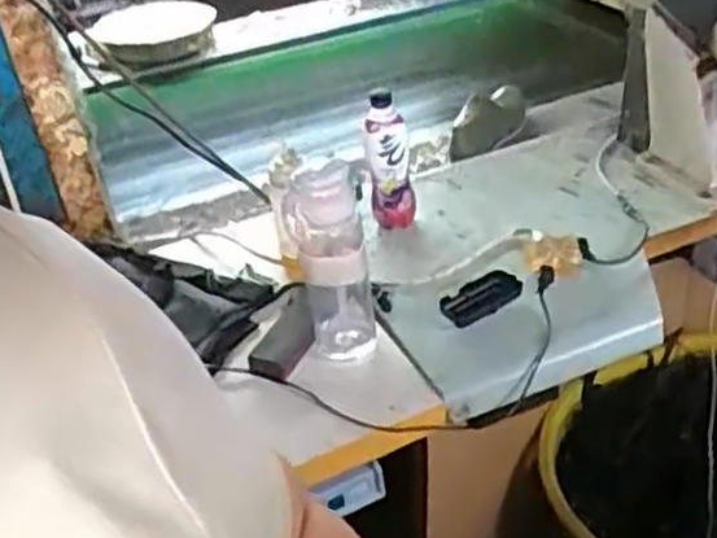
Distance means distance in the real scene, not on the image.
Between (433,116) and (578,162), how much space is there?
0.637 m

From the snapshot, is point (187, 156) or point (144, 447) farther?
point (187, 156)

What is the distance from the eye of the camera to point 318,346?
1.176 meters

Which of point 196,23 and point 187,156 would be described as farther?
point 196,23

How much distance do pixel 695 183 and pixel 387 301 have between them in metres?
0.564

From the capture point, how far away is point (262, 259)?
1.379 meters

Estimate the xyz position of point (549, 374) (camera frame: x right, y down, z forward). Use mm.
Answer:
(244, 135, 1136)

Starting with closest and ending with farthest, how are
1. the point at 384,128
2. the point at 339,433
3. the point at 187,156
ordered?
the point at 339,433 < the point at 384,128 < the point at 187,156

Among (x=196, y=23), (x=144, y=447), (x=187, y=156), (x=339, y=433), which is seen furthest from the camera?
(x=196, y=23)

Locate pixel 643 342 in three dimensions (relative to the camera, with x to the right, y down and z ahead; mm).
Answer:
(373, 97, 1153)

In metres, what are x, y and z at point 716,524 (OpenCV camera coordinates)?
(0.681, 0.486, 1.668)

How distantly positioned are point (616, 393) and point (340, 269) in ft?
3.144

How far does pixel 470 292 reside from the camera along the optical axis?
1.224 m

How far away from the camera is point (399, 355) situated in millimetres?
1141

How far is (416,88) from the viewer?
2289 mm

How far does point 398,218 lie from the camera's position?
145.2cm

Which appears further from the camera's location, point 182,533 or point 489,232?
point 489,232

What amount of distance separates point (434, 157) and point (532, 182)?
328 mm

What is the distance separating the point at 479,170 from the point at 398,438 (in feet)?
2.158

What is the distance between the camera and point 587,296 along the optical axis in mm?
1195

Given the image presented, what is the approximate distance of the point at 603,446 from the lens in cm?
178.9

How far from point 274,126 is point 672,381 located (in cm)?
111.1

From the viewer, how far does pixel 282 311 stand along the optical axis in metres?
1.245
